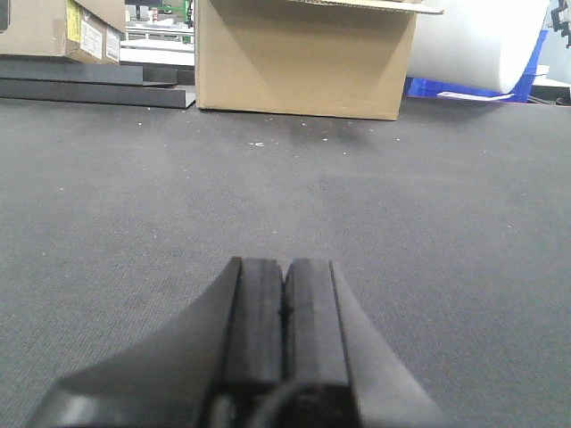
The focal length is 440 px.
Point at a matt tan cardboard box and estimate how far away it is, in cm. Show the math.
Location: (310, 57)
Edge pixels: (196, 59), (408, 59)
Span in pixels = 408 − 196 = 212 px
True span ≈ 43.9 cm
Distance from the camera = focal length × true span ÷ span in pixels = 440 × 43.9 ÷ 212 = 91.1 cm
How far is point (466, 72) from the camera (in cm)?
110.6
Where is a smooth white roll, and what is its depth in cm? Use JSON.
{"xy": [478, 45], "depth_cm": 102.8}
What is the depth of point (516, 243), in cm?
45.6
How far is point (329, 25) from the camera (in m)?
0.888
